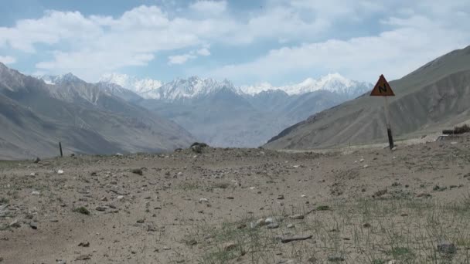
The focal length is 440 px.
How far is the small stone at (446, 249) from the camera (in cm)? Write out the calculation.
Endpoints: (437, 248), (456, 248)
Physical span: about 30.3 cm
Span in the image = 456 - 437 = 19 px
Depth = focal length * physical span / span in the image = 440 * 30.3 / 19 = 701.7 cm
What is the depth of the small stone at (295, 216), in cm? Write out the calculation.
Endpoints: (289, 217), (304, 216)
Physical span: about 37.0 cm
Span in the image = sqrt((304 - 289)^2 + (217 - 216)^2) = 15 px
Depth = focal length * physical span / span in the image = 440 * 37.0 / 15 = 1085.3 cm
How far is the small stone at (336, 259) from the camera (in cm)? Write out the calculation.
Endpoints: (327, 259), (344, 259)
Physical span: about 27.1 cm
Span in the image = 344 - 327 = 17 px
Depth = focal length * physical span / span in the image = 440 * 27.1 / 17 = 701.4 cm
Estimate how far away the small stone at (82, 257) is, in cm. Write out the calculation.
Endpoints: (75, 258), (90, 257)
Physical span: about 33.2 cm
Span in the image = sqrt((90 - 75)^2 + (258 - 257)^2) = 15 px
Depth = focal length * physical span / span in the image = 440 * 33.2 / 15 = 973.9 cm
